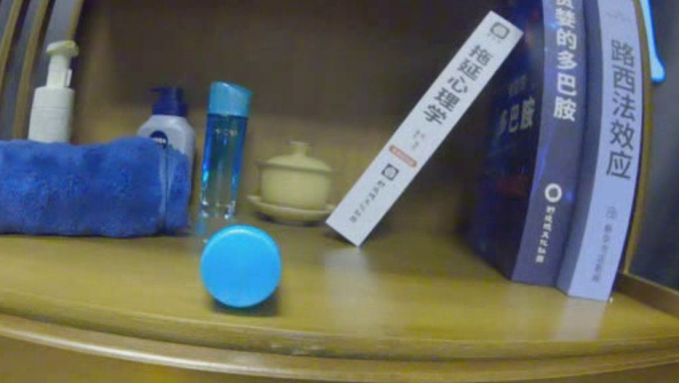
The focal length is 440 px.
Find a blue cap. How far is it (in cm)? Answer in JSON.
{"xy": [243, 257], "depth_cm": 16.4}
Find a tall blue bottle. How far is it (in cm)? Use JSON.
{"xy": [225, 110], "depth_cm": 37.5}
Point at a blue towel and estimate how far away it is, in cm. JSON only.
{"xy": [18, 184], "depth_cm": 21.6}
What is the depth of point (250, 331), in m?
0.153
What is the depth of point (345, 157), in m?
0.478
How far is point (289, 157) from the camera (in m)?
0.395
